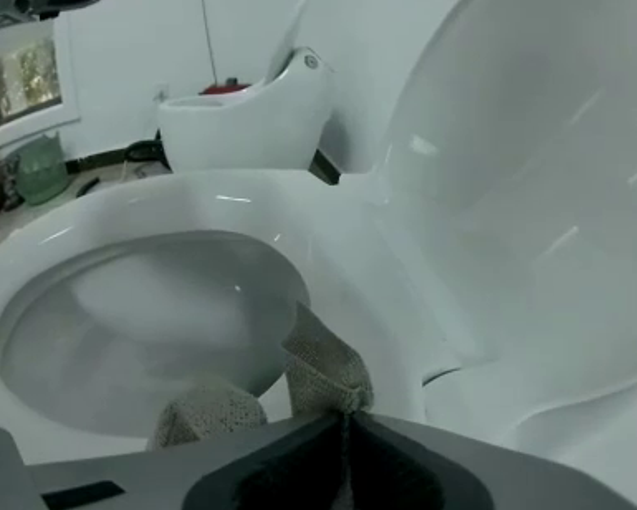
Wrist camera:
Distance of the seat located at column 356, row 260 from camera < 5.6 in? True or false?
Answer: False
Distance of pixel column 263, row 129 from camera < 20 in? True or false?
Answer: False
Distance of pixel column 315, row 83 from camera < 10 in? True or false?
Answer: False
Distance of pixel column 136, row 295 from camera < 6 in? True or false?
Answer: False
Distance of pixel column 283, row 242 from camera < 5.4 in? True or false?
Answer: False
